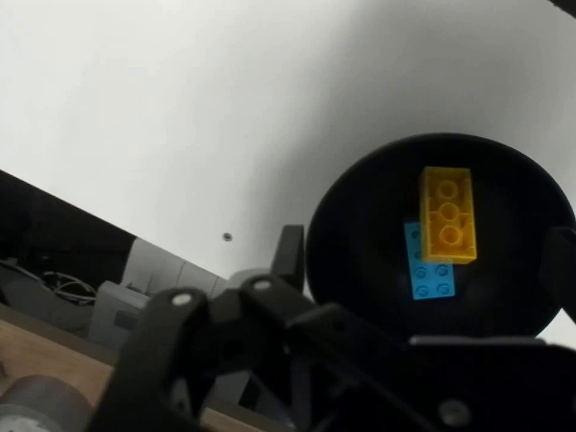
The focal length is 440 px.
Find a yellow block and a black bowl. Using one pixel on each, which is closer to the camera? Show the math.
Yellow block: at (447, 222), depth ≈ 28.3 cm
Black bowl: at (500, 305), depth ≈ 32.3 cm
Depths: 28.3 < 32.3
Closer: yellow block
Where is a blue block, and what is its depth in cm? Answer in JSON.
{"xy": [431, 275], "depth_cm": 33.1}
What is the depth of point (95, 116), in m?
0.33
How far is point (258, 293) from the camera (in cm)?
11.0
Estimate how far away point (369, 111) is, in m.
0.31
